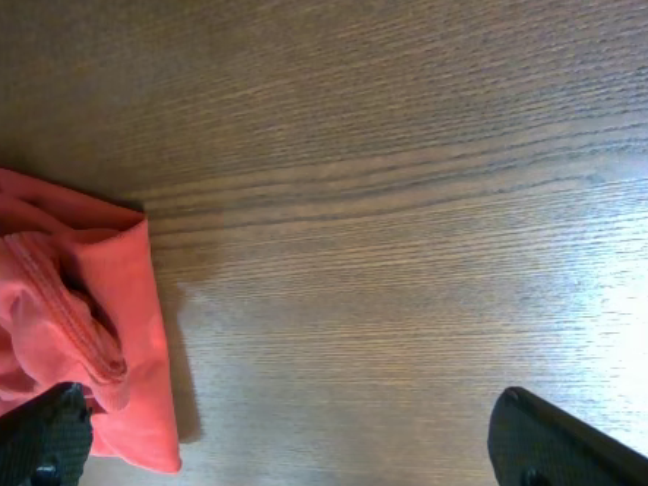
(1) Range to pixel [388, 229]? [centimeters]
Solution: about 23.2 centimeters
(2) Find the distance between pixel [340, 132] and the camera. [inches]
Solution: about 8.5 inches
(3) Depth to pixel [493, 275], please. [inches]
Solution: about 9.1 inches
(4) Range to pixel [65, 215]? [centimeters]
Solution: about 26.3 centimeters
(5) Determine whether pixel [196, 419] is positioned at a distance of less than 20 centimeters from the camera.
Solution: no
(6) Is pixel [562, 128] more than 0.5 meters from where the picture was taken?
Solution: no
